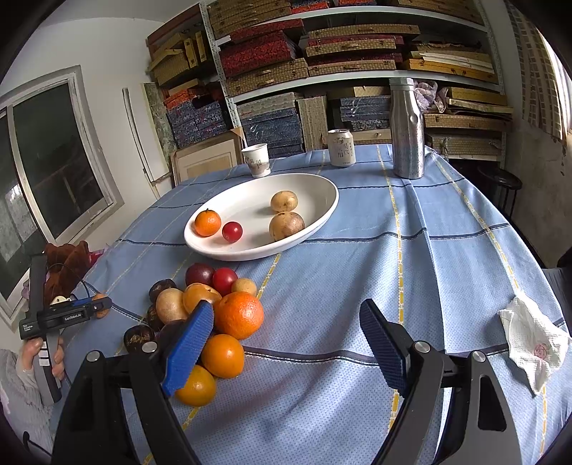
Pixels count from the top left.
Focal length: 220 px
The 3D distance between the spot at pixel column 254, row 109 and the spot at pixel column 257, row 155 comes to 98.9 cm.
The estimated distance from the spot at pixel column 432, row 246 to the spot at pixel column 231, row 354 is 25.1 cm.
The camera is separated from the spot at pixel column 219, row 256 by 25.9 cm.
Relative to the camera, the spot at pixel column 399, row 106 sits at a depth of 32.4 cm.
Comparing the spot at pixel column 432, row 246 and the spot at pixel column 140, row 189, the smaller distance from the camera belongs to the spot at pixel column 432, row 246.
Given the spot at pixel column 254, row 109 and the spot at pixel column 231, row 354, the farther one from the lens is the spot at pixel column 254, row 109.
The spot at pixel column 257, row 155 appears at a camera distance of 54.6 cm.
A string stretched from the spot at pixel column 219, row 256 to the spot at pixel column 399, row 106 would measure 41.7 cm.
